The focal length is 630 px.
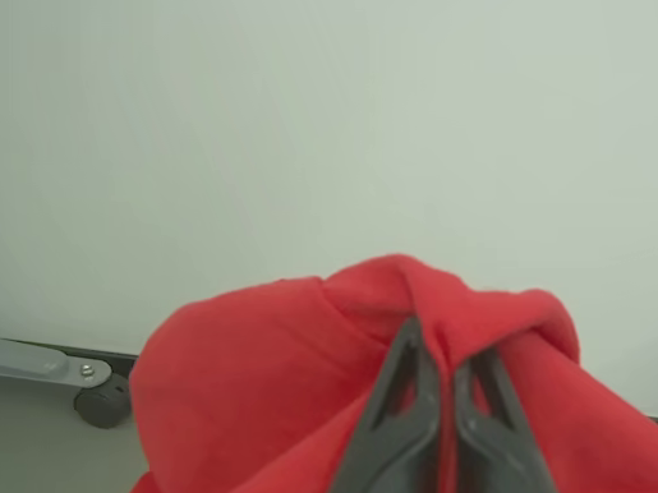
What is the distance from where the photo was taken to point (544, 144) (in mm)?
612

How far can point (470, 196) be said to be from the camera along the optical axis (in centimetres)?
64.6

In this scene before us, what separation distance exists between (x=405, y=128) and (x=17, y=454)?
54.3 centimetres

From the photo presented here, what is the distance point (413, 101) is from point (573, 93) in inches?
6.06

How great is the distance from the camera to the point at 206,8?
0.60m

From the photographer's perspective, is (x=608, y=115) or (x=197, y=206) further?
(x=197, y=206)

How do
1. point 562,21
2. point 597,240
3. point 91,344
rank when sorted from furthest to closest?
point 91,344
point 597,240
point 562,21

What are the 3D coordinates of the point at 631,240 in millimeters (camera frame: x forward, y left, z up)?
(642, -330, 9)

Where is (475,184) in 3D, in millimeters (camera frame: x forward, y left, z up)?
(641, -153, 65)

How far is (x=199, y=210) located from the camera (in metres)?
0.69

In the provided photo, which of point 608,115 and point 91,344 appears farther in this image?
point 91,344

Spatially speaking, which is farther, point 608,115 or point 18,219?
point 18,219

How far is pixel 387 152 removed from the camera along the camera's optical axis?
2.098 ft

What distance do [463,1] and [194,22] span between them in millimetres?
242

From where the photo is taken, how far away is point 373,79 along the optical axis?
610mm

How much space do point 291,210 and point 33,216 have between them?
10.82 inches

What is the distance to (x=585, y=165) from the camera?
614mm

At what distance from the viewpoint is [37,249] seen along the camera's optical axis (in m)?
0.74

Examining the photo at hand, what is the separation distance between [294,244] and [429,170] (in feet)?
0.55

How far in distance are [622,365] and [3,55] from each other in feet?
2.42

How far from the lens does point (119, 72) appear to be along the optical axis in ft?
2.10

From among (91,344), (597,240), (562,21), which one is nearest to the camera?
(562,21)

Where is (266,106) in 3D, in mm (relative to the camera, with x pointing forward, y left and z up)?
(636, 57, 133)
